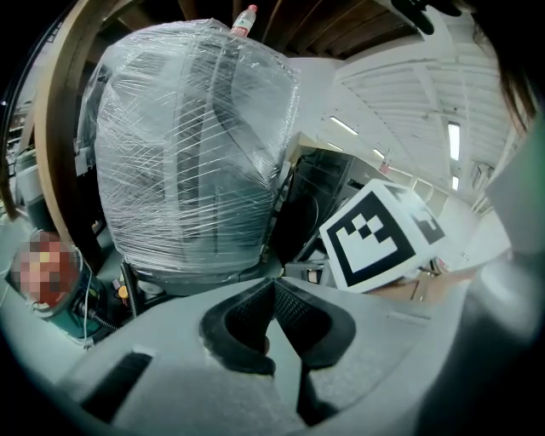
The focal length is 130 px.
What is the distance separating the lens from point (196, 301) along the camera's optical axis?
2.63 inches

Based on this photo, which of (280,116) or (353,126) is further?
(353,126)

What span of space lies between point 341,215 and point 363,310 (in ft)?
0.232

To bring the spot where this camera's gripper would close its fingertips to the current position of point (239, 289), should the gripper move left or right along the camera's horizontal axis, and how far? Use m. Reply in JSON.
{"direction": "left", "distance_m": 0.033}

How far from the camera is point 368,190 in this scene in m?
0.083

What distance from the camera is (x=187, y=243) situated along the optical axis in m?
0.372

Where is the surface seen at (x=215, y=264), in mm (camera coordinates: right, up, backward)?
(-225, -197, -463)

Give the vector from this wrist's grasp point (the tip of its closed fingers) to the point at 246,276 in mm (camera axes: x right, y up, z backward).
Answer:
(-140, -255, -488)

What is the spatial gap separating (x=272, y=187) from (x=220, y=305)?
41.6cm

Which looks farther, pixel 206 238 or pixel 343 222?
pixel 206 238

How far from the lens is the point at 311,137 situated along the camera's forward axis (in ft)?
5.647

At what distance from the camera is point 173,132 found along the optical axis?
0.221 m

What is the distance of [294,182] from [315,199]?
0.321m

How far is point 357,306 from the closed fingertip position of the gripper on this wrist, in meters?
0.067

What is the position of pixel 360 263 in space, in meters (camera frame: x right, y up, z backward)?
(0.061, -0.034, -0.076)

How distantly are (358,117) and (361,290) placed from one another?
4.454 meters

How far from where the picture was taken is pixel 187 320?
0.047 m

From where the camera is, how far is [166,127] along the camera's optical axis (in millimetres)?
209

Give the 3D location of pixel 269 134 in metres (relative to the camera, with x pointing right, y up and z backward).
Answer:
(-0.011, 0.238, -0.346)

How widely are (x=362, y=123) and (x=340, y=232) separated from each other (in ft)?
15.326

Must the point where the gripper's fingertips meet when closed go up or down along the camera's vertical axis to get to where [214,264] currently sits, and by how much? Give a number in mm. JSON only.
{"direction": "down", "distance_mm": 143}

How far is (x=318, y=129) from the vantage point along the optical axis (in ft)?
13.648

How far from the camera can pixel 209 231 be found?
0.383m

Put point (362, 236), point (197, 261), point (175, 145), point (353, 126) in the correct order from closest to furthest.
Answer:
point (362, 236) → point (175, 145) → point (197, 261) → point (353, 126)

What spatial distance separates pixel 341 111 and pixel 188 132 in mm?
4311

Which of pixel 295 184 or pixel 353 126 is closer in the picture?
pixel 295 184

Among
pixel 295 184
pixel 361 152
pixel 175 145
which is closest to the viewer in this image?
pixel 175 145
